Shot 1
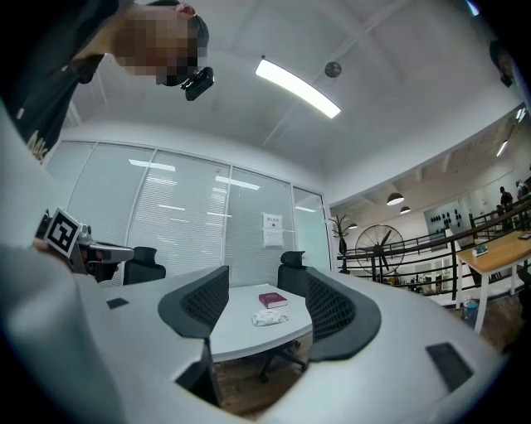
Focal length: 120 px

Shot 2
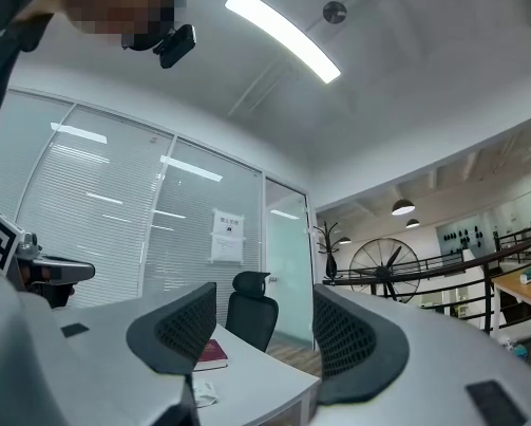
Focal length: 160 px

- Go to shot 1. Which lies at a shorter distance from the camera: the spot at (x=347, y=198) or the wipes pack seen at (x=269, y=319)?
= wipes pack seen at (x=269, y=319)
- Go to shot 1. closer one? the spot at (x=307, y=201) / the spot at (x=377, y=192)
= spot at (x=307, y=201)
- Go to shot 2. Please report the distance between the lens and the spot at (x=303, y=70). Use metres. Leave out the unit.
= 1.72
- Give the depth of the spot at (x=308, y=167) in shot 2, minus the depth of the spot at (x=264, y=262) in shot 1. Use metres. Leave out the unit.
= 1.20
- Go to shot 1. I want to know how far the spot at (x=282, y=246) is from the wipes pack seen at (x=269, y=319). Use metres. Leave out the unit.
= 1.21
